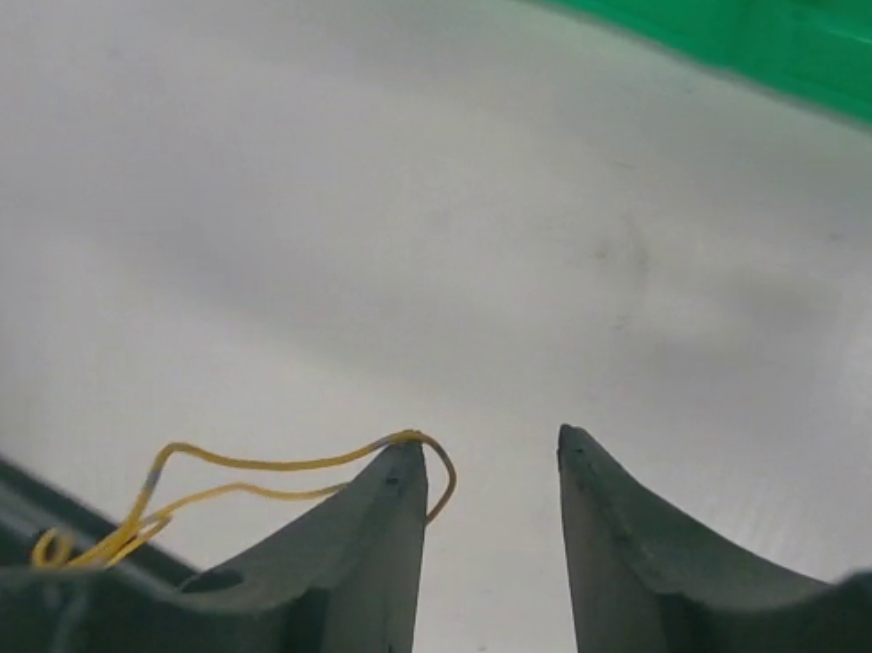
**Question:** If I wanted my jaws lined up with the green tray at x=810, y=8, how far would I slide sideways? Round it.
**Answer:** 9 cm to the right

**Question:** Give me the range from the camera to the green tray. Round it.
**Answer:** 20 cm

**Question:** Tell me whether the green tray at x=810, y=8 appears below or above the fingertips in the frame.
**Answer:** above

